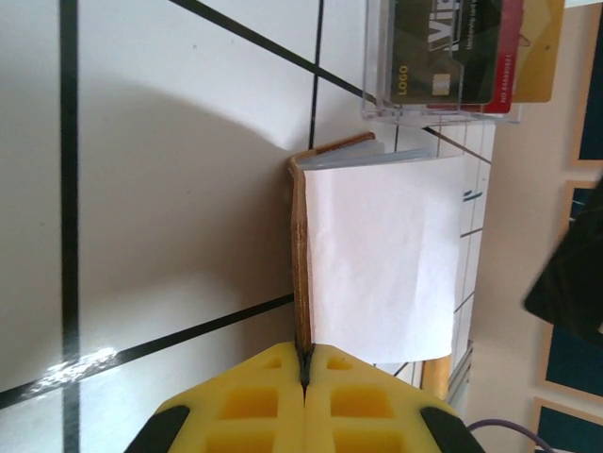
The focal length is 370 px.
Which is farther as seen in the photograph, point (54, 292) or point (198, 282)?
point (198, 282)

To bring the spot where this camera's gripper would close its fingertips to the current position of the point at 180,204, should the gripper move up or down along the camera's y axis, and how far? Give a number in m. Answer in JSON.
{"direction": "up", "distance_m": 0.042}

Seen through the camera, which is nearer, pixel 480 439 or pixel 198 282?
pixel 198 282

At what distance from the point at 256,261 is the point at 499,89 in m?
0.182

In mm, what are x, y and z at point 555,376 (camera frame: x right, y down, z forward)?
(404, 232, 582)

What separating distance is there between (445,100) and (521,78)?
78 millimetres

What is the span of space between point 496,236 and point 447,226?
1.797 feet

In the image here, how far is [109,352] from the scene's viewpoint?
0.326 ft

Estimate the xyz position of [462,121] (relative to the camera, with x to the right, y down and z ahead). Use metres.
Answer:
(0.103, -0.068, 0.236)

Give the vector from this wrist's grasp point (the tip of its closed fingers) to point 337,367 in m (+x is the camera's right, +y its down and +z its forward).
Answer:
(0.007, -0.004, -0.014)

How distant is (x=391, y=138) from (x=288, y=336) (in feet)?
0.464

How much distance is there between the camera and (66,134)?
0.084m

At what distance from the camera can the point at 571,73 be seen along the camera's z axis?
0.547m

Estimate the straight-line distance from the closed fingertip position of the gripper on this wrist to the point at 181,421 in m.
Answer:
0.040

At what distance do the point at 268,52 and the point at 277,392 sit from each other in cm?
11.5

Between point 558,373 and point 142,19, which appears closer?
point 142,19

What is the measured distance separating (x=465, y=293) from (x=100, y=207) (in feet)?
1.724

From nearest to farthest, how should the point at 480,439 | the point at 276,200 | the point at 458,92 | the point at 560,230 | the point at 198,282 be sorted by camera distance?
the point at 198,282 → the point at 276,200 → the point at 458,92 → the point at 560,230 → the point at 480,439

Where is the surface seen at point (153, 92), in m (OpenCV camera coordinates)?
(-0.040, -0.037, 0.100)

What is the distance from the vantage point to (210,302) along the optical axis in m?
0.127

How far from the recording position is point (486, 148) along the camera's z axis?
52.0 centimetres

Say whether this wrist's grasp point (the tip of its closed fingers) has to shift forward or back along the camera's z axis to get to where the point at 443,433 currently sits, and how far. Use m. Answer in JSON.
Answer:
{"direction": "back", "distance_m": 0.038}

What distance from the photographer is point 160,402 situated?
115 millimetres

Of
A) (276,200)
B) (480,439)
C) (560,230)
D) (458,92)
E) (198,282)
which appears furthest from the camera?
(480,439)

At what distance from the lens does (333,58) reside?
17.0cm

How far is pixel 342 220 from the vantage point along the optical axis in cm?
13.7

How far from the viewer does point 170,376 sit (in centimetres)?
11.7
